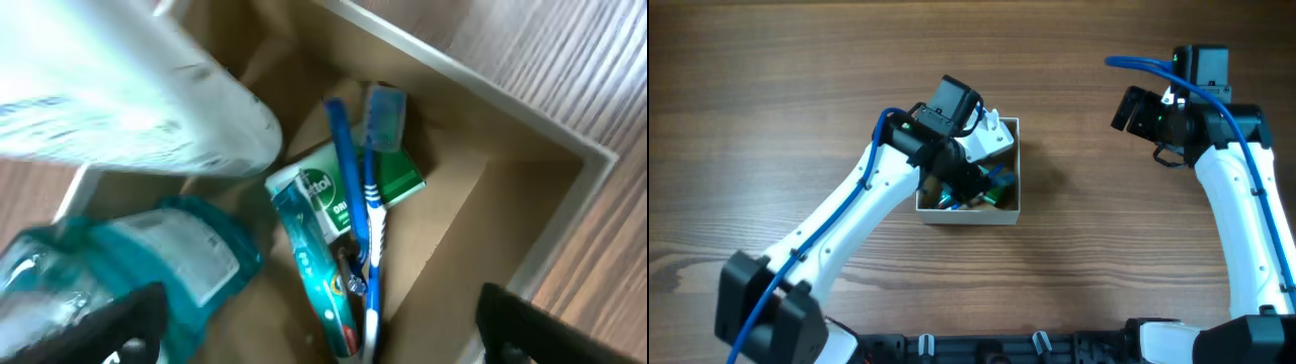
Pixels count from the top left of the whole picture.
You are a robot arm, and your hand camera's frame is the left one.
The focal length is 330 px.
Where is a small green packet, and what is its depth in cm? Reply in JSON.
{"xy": [399, 179], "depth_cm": 20.1}
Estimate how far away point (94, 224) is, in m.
0.140
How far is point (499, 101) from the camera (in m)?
0.129
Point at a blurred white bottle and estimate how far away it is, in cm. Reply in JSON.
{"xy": [131, 100], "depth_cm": 7.2}
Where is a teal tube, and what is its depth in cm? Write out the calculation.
Position in the image: (316, 268)
Endpoints: (300, 275), (335, 262)
Size in pixels = sqrt((335 - 300)^2 + (275 - 262)^2) = 37 px
Actual size: about 2.3 cm
Depth = focal length * actual size / size in pixels = 330 * 2.3 / 37 = 20.5 cm
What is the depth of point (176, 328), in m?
0.124
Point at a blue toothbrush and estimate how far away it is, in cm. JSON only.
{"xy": [375, 224], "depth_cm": 19.7}
